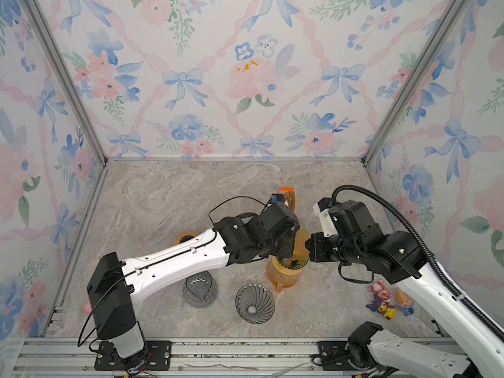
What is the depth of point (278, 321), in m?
0.82
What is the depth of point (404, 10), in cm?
82.9
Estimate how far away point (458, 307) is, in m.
0.42
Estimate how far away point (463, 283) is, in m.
0.78
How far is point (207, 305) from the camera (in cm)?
83.1
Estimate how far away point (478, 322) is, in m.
0.41
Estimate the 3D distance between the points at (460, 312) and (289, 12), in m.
0.85
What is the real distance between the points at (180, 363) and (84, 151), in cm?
87.0
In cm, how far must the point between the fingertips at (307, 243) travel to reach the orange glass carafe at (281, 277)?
16.4
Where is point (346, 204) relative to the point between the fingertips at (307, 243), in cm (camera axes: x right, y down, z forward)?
2.6, -11.4, -17.2
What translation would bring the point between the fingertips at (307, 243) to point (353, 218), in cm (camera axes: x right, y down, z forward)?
2.0, -9.0, -21.0
